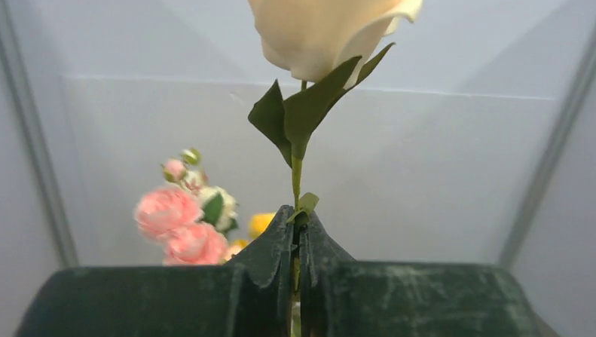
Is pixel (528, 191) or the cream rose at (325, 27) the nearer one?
the cream rose at (325, 27)
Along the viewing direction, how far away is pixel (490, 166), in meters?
0.855 meters
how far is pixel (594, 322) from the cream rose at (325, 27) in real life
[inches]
42.4 inches
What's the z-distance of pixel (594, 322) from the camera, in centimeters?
77.6 centimeters
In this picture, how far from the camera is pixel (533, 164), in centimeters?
88.5 centimeters
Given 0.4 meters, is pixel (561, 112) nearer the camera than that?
no
